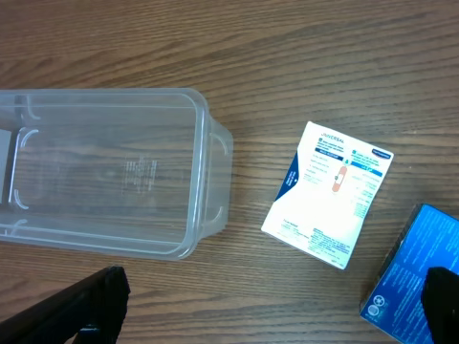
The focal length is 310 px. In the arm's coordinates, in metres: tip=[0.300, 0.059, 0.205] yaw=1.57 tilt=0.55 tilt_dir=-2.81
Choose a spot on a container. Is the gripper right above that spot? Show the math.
Container: pixel (99, 162)
Spot straight below the gripper: (312, 230)
Gap right in the picture ≈ -0.255 m
Gap up in the picture ≈ 0.068 m
Picture right, in the arm's axes = (cos(yaw), sin(yaw)) = (cos(1.57), sin(1.57)) = (0.001, 1.000)
Picture up, in the arm's axes = (-sin(yaw), cos(yaw)) = (-1.000, 0.001)
Move = gap right · picture right + gap up · picture up = -0.255 · (0.001, 1.000) + 0.068 · (-1.000, 0.001) = (-0.068, -0.255) m
New position = tip + move = (0.300, 0.059) + (-0.068, -0.255) = (0.232, -0.196) m
Length of the move = √((-0.068)² + (-0.255)²) = 0.264 m
Lined up (within 0.02 m)? 0.264 ≥ 0.02, so no
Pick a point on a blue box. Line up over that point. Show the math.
Blue box: pixel (438, 243)
Spot straight below the gripper: (312, 230)
Gap right in the picture ≈ 0.102 m
Gap up in the picture ≈ -0.009 m
Picture right, in the arm's axes = (cos(yaw), sin(yaw)) = (cos(1.57), sin(1.57)) = (0.001, 1.000)
Picture up, in the arm's axes = (-sin(yaw), cos(yaw)) = (-1.000, 0.001)
Move = gap right · picture right + gap up · picture up = 0.102 · (0.001, 1.000) + (-0.009) · (-1.000, 0.001) = (0.009, 0.102) m
New position = tip + move = (0.300, 0.059) + (0.009, 0.102) = (0.309, 0.161) m
Length of the move = √(0.009² + 0.102²) = 0.102 m
Lined up to begin with (within 0.02 m)? 0.102 ≥ 0.02, so no
